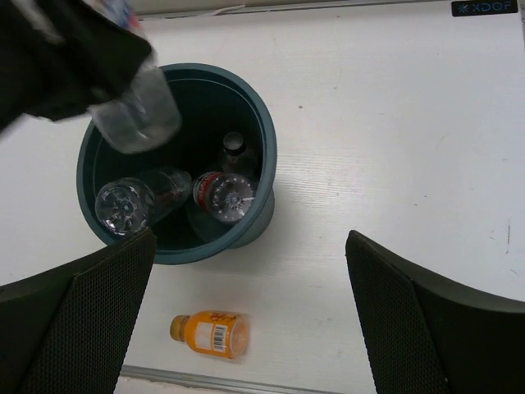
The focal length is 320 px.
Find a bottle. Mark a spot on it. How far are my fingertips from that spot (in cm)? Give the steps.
Where the fingertips would meet: pixel (249, 237), depth ≈ 14.9 cm
Bottle: pixel (212, 332), depth ≈ 47.3 cm
Forward = object depth − fingertip depth = 47.3 − 14.9 = 32.4 cm
Right of the fingertips ≈ -6.9 cm
Down from the fingertips ≈ 17.7 cm
Total distance = √(forward² + right² + down²) = √(32.4² + (-6.9)² + 17.7²) = 37.6 cm
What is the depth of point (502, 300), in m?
0.074
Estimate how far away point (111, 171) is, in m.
0.400
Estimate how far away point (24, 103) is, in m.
0.199
